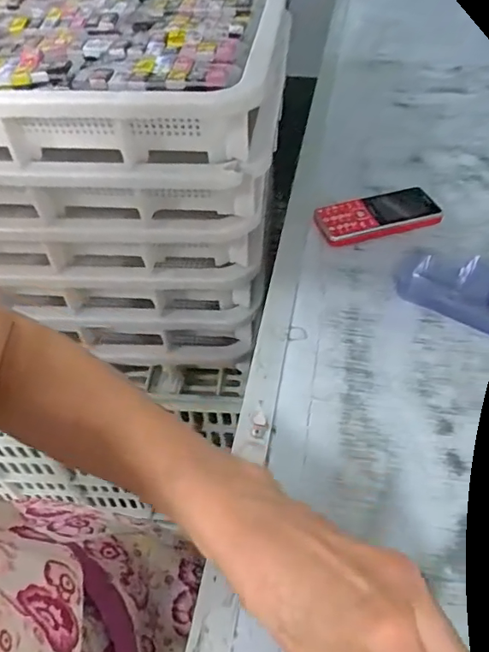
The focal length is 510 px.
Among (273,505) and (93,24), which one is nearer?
(273,505)

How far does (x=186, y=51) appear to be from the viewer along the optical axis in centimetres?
48.4

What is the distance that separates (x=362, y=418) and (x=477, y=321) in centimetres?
13.6

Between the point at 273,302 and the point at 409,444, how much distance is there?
0.548 ft

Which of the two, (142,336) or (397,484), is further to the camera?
(142,336)

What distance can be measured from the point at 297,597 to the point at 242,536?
3.5 centimetres

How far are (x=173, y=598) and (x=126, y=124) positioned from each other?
0.366 m

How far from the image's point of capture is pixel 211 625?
11.23 inches

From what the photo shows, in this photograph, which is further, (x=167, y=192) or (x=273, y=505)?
(x=167, y=192)

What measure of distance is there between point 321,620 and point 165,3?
2.152 feet

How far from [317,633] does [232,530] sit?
55mm

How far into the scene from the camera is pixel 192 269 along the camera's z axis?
53.2 centimetres

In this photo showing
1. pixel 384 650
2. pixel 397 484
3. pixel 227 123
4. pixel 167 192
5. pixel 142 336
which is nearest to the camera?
pixel 384 650

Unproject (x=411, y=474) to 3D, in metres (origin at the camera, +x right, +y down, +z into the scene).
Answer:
(0.112, 0.099, 0.342)

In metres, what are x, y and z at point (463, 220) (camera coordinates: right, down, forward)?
(0.224, -0.108, 0.522)

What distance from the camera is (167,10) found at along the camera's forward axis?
595 millimetres

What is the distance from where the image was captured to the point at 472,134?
639mm

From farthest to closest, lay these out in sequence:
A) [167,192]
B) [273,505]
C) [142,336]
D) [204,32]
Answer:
[142,336]
[204,32]
[167,192]
[273,505]

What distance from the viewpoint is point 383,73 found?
77.0 cm

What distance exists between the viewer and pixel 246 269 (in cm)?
52.9

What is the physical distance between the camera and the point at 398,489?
0.335 metres

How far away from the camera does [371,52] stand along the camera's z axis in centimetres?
78.3

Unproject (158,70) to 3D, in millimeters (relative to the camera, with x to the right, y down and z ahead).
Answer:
(-75, -223, 446)
